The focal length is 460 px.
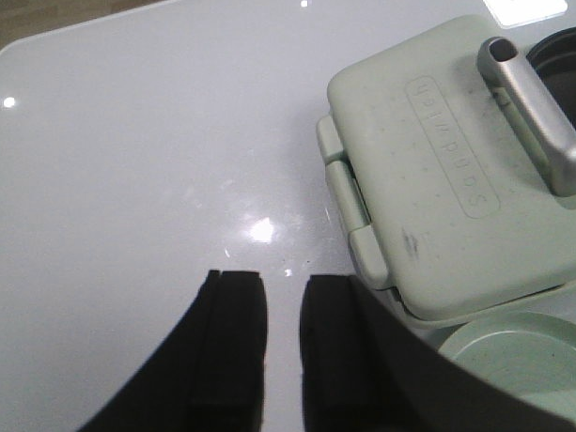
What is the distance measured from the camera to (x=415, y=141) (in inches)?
15.73

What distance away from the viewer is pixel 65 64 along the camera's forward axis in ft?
2.239

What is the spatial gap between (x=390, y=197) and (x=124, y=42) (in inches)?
20.18

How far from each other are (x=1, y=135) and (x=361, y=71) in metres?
0.501

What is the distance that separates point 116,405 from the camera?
7.0cm

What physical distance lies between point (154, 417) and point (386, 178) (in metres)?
0.351

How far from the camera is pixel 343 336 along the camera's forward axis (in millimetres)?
92

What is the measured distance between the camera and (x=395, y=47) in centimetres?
44.9

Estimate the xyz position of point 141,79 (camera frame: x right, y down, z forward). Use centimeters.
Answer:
(-20.8, -19.4, 64.7)

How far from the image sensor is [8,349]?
1.584 ft

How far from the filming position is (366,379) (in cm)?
8.1

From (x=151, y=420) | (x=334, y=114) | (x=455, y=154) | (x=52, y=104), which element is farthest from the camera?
(x=52, y=104)

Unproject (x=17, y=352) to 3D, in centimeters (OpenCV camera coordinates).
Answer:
(-27.6, 13.9, 48.0)

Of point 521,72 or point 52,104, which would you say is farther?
point 52,104

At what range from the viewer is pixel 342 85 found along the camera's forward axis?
1.474 feet

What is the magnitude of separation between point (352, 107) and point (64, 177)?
377 millimetres

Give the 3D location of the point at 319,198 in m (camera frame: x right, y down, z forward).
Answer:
(0.035, -0.020, 0.516)

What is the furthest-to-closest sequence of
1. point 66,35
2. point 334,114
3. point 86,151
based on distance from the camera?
1. point 66,35
2. point 86,151
3. point 334,114

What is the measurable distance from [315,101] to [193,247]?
24.0 centimetres

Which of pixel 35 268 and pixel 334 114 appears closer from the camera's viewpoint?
pixel 334 114

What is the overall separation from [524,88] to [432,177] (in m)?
0.093

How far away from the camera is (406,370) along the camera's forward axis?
0.248ft

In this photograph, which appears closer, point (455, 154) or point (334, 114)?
point (455, 154)
